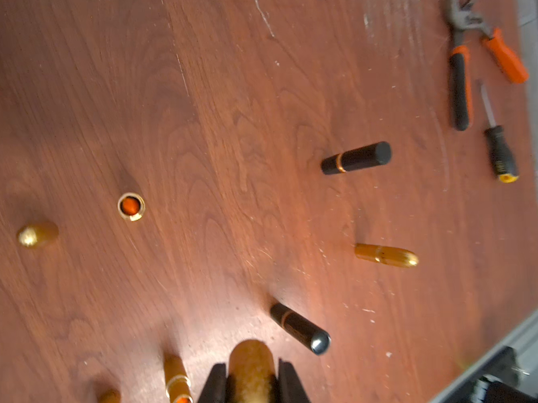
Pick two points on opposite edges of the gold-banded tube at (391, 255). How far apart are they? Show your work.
Physical span: about 7.2 cm
Endpoints: (354, 250), (418, 260)
Span in the image = sqrt((418 - 354)^2 + (260 - 250)^2) = 65 px
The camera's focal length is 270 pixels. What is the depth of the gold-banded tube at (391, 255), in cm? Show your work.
Distance = focal length * physical span / span in the image = 270 * 7.2 / 65 = 29.9 cm
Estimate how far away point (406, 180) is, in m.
0.377
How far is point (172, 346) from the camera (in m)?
0.260
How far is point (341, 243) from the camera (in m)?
0.336
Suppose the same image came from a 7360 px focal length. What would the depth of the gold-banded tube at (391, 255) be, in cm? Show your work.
Distance = focal length * physical span / span in the image = 7360 * 7.2 / 65 = 815.3 cm
